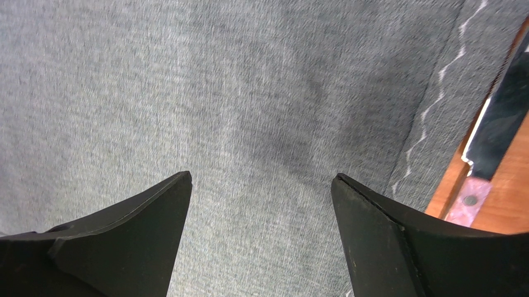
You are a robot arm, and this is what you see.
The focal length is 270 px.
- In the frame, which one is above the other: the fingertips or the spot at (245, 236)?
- In the frame, the fingertips are above the spot at (245, 236).
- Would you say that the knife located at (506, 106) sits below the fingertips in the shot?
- No.
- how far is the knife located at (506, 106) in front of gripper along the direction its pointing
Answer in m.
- Approximately 0.016 metres.
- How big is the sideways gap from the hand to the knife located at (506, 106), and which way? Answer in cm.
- Around 12.1 centimetres to the right.
